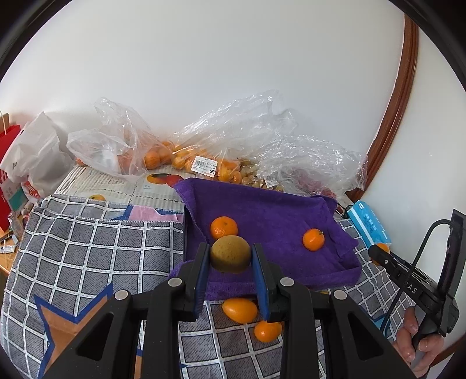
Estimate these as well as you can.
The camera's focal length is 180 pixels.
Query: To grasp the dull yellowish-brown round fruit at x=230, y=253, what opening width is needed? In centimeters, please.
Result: 2.5 centimeters.
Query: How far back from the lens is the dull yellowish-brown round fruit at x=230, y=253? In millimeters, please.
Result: 105 millimeters.
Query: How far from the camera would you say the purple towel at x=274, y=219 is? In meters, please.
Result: 0.354 meters.
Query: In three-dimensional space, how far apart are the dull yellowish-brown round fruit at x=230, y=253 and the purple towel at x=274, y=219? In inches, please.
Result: 10.4 inches.
